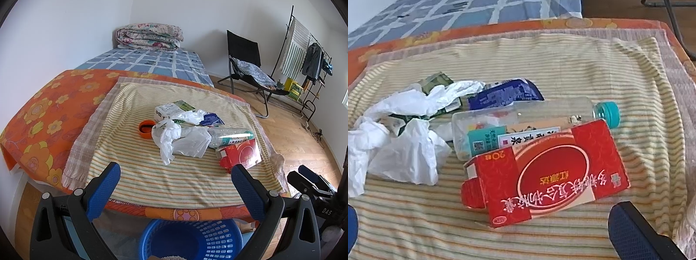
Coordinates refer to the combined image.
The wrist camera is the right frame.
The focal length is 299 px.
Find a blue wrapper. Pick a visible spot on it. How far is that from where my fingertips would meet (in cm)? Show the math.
Where the fingertips would meet: pixel (485, 199), depth ≈ 12.9 cm
Blue wrapper: pixel (504, 94), depth ≈ 40.0 cm
Ahead = object depth - fingertip depth = 40.0 - 12.9 = 27.1 cm
Right of the fingertips ≈ 2.7 cm
Down from the fingertips ≈ -6.8 cm
Total distance = sqrt(ahead^2 + right^2 + down^2) = sqrt(27.1^2 + 2.7^2 + (-6.8)^2) = 28.1 cm
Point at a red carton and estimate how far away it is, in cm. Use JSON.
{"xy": [548, 171], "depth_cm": 26.6}
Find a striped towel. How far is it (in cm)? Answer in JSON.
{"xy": [538, 246], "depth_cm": 24.5}
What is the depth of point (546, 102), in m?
0.394
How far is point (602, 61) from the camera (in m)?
0.439
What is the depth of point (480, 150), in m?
0.302
